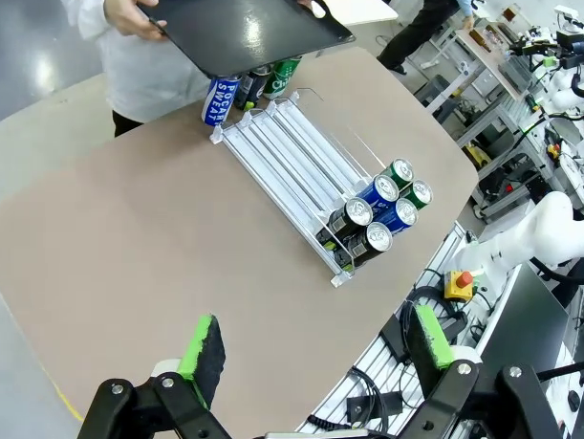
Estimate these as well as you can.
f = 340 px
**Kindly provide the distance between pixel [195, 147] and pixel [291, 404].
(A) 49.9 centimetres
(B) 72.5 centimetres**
A

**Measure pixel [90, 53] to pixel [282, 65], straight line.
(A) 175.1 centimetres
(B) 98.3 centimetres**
A

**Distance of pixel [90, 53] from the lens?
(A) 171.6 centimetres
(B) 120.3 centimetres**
A

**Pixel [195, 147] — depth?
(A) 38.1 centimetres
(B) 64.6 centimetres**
B

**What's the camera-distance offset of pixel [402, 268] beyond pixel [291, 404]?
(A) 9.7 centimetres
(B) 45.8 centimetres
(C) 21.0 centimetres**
C

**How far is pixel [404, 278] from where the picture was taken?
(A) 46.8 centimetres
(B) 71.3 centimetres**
B

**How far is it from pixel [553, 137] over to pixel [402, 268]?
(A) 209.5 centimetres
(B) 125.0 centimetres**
A

